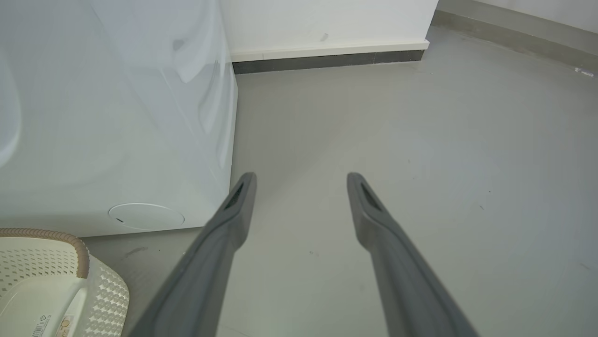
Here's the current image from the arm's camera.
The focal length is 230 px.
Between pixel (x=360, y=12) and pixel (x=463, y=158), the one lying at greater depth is pixel (x=360, y=12).
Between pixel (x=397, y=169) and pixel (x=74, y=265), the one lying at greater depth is pixel (x=397, y=169).
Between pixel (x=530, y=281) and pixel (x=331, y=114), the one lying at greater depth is pixel (x=331, y=114).
